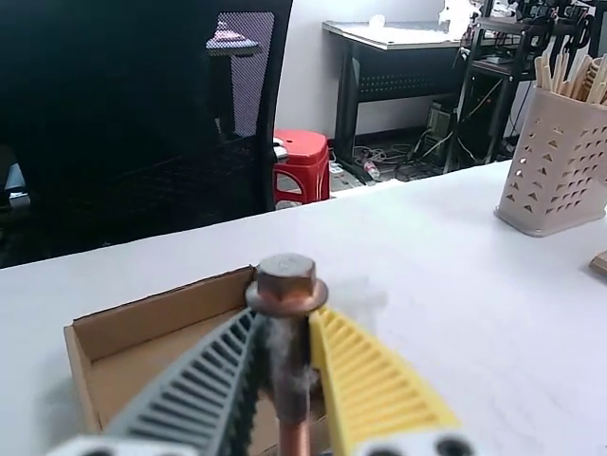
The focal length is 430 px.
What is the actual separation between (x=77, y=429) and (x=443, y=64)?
7.146 ft

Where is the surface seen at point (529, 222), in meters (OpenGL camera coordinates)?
(0.263, 0.006, -0.502)

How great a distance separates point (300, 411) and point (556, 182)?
446 millimetres

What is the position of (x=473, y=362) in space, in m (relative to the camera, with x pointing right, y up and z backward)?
(0.136, -0.108, -0.346)

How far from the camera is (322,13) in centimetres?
196.8

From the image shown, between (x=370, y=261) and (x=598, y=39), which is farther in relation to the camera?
(x=598, y=39)

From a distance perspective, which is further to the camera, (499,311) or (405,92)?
(405,92)

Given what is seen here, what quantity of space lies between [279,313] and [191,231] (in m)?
0.405

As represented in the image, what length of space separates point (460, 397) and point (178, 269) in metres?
0.285

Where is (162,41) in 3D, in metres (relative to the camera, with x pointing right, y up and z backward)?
(-0.214, 0.279, -0.645)

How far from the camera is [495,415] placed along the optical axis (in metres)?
0.306

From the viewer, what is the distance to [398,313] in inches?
15.40

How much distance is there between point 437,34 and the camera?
6.214ft

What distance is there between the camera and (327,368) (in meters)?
0.100

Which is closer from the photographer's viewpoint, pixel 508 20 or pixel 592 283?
pixel 592 283

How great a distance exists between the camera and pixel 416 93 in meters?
2.122

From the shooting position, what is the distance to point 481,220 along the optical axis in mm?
534

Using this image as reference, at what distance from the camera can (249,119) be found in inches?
31.39

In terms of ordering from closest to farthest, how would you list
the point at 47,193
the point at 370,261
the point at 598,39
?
the point at 370,261, the point at 47,193, the point at 598,39

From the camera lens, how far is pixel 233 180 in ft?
2.847

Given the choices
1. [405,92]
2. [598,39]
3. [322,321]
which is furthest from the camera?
[405,92]

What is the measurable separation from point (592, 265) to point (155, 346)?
1.441 feet

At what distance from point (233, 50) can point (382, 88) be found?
1.467 metres
